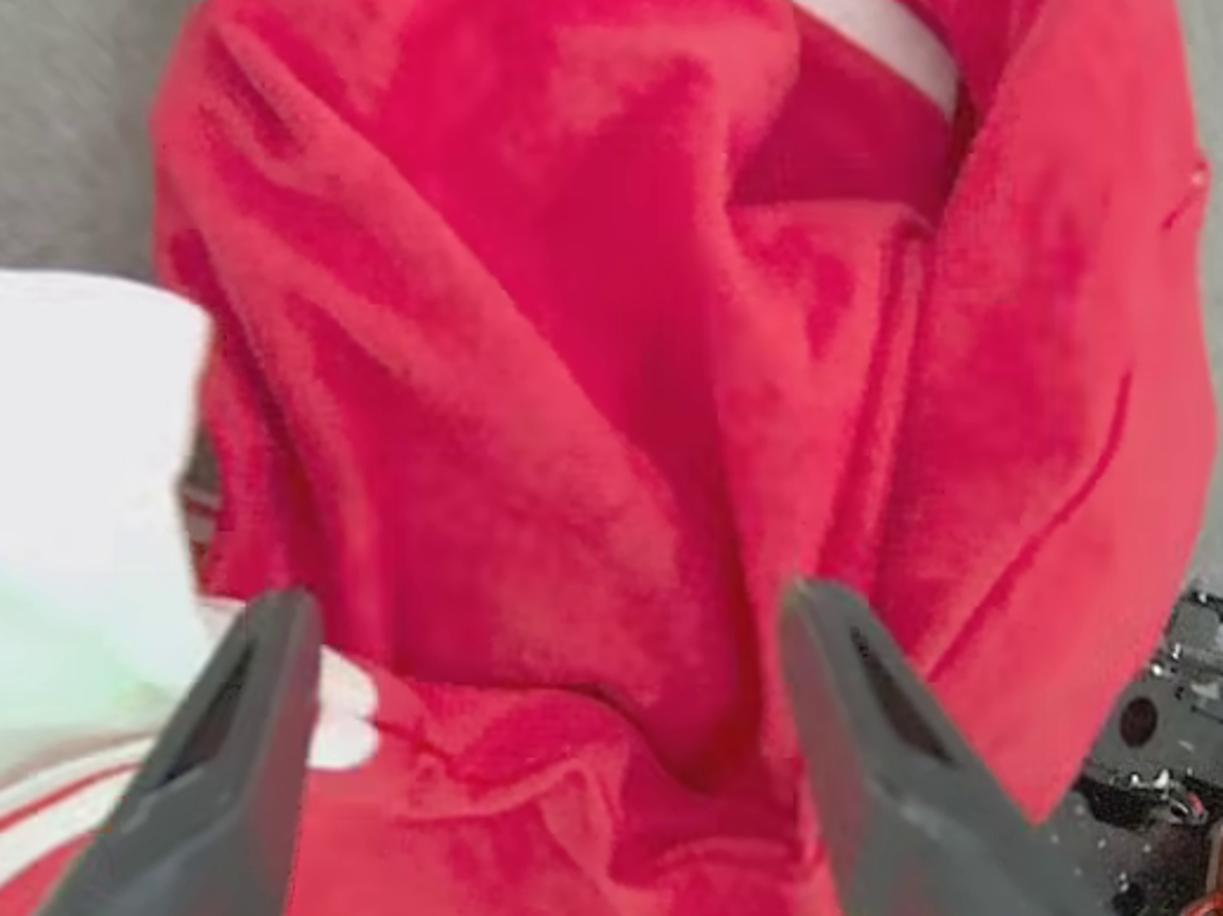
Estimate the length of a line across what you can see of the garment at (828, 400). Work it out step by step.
Physical size ≈ 15.1 cm
Endpoints: (205, 410), (1206, 395)
Size in pixels = sqrt((1206 - 205)^2 + (410 - 395)^2) = 1001 px
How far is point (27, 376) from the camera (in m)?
0.15
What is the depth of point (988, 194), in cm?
16.4
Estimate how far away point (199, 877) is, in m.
0.07
